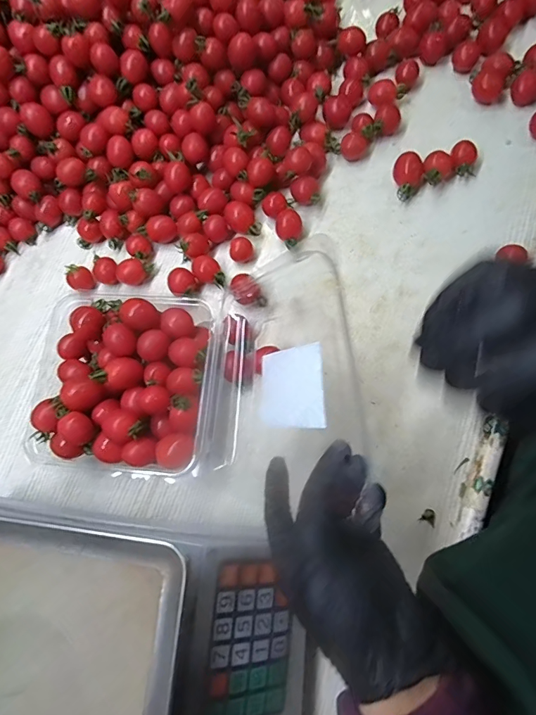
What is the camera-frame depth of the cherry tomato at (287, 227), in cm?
43.3
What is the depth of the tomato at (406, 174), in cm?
42.9
